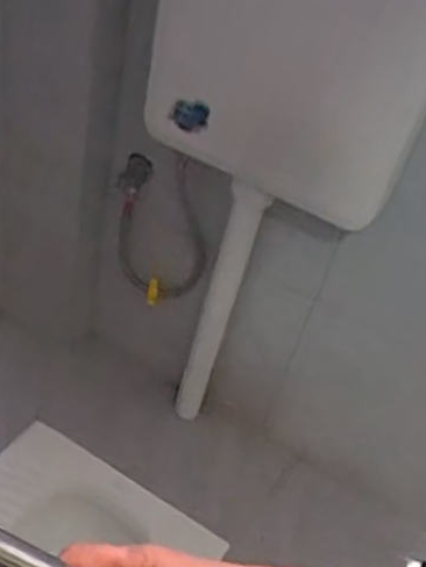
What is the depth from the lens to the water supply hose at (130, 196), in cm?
146.2
